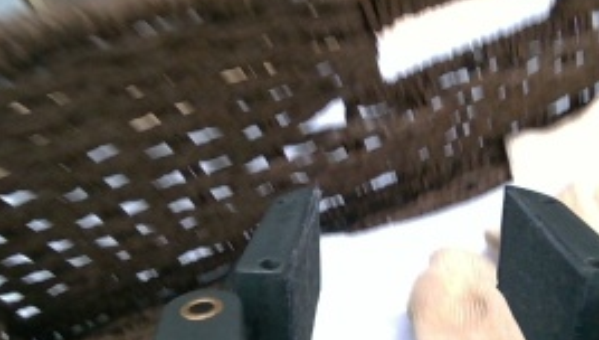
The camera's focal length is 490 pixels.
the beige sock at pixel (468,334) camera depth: 12.8 cm
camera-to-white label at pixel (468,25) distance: 16.5 cm
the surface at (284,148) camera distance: 16.9 cm
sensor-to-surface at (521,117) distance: 20.4 cm
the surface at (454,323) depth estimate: 13.1 cm
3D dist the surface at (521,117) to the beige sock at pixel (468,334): 11.4 cm
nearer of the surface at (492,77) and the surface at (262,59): The surface at (262,59)
